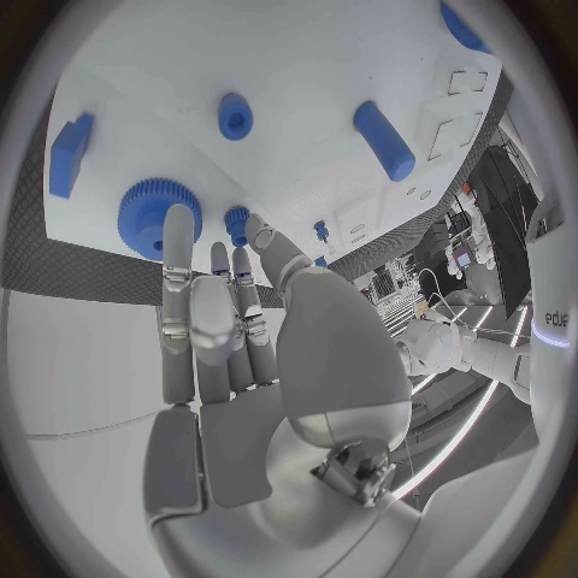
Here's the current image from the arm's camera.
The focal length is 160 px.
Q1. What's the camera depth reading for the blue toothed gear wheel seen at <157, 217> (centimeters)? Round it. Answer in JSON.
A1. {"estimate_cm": 8}

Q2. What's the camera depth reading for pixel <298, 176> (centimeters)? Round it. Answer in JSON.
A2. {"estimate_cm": 11}

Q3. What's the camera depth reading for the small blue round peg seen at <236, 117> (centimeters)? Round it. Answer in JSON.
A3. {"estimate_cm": 5}

